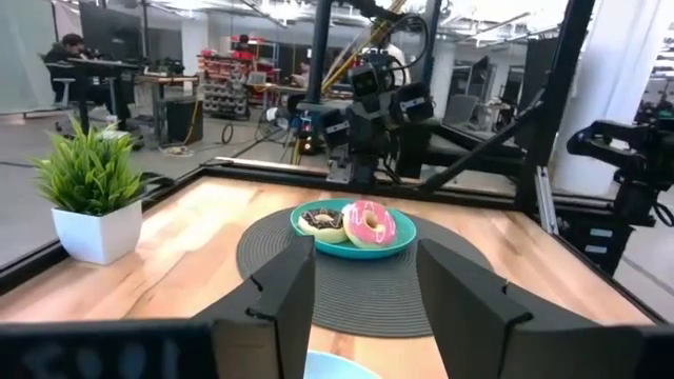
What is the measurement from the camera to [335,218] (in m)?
0.504

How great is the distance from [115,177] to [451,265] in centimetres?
42.3

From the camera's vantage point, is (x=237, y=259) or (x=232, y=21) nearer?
(x=237, y=259)

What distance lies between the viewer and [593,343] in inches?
1.76

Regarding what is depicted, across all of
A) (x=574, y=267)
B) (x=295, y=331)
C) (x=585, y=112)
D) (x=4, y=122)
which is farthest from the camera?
(x=4, y=122)

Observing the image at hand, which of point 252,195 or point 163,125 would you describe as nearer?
point 252,195

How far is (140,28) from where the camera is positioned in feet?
12.085

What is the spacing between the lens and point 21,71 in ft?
11.342

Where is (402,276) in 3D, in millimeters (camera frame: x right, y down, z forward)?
(74, 96, 403)

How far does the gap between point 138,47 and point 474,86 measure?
3833 mm

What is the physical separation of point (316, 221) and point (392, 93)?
0.835 feet

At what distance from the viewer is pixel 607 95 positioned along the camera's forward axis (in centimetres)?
257.8

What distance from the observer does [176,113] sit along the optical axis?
11.928ft

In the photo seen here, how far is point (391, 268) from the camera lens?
0.422m

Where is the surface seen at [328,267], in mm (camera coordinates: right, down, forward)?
(-14, 89, 413)

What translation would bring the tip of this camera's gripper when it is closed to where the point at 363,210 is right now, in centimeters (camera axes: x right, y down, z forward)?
(2.3, 0.2, 37.1)

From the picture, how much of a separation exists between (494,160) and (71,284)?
0.827 meters

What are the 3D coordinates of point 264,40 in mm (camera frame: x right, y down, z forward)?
(-938, -1927, 4240)

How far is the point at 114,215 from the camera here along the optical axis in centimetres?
38.4

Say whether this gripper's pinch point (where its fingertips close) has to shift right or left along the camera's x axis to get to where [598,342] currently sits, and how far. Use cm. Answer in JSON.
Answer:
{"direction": "right", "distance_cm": 2.4}

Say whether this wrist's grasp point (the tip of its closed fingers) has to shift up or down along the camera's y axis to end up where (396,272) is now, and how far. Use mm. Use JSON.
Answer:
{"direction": "down", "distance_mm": 74}

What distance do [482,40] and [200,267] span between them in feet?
14.280

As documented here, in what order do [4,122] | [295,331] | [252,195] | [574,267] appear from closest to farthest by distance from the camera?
[295,331] < [574,267] < [252,195] < [4,122]

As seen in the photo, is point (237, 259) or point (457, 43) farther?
point (457, 43)

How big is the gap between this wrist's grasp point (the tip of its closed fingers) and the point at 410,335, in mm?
243

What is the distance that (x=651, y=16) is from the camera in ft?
7.611

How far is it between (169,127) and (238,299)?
409.7cm
